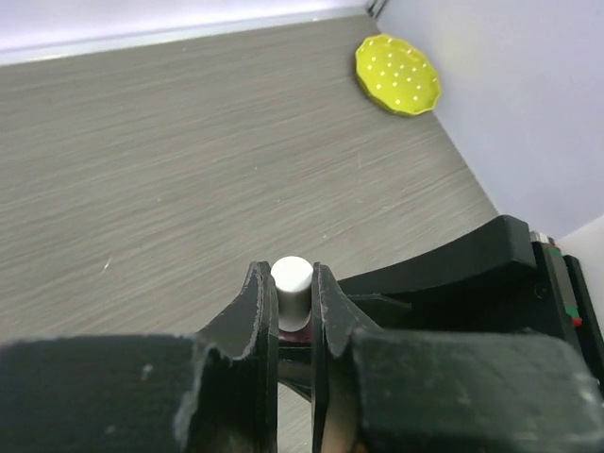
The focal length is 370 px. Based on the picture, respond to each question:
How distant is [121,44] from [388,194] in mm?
504

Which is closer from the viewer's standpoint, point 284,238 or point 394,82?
point 284,238

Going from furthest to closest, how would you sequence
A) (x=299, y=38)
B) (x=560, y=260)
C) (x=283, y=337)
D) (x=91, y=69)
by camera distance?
(x=299, y=38) > (x=91, y=69) > (x=283, y=337) > (x=560, y=260)

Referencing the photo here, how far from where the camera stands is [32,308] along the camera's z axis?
1.389ft

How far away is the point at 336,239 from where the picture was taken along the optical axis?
58.9 cm

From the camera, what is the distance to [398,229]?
63.5 cm

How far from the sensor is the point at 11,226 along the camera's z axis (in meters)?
0.445

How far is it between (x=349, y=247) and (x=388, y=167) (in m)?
0.185

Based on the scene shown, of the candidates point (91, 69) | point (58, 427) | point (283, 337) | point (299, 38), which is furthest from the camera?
point (299, 38)

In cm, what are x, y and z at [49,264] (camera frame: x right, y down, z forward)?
(-30.7, 4.4, 44.4)

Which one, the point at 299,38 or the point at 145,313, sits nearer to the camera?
the point at 145,313

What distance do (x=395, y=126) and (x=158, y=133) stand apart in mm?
436

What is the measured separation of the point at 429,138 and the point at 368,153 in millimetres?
158

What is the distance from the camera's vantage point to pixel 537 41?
609 mm

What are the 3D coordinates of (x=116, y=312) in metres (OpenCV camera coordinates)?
(-0.228, 0.103, 0.451)

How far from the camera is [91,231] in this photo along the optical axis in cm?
47.3

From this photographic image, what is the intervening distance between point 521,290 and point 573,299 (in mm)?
15

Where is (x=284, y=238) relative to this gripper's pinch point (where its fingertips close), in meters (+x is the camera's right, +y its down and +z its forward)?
(-0.024, -0.003, 0.411)

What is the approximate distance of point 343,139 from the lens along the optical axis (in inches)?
26.20

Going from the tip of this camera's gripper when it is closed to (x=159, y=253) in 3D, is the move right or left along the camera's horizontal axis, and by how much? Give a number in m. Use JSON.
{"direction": "left", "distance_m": 0.188}

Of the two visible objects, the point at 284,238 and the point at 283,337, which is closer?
the point at 283,337

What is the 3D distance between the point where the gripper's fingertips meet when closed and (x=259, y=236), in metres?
0.403

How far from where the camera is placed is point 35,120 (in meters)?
0.499

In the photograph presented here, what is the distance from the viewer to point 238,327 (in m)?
0.084

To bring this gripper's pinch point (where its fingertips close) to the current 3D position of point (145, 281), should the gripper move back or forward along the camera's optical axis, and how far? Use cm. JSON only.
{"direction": "forward", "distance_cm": 32.5}

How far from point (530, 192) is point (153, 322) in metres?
0.697

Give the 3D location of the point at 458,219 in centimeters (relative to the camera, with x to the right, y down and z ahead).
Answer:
(29.0, -1.7, 69.0)
